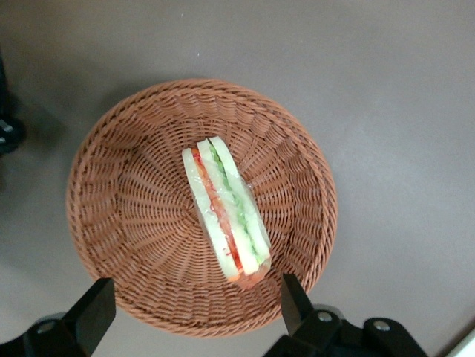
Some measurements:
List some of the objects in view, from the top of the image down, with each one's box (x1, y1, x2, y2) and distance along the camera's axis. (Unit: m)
1. brown wicker basket: [67, 80, 337, 337], 0.354 m
2. wrapped sandwich: [182, 137, 272, 289], 0.252 m

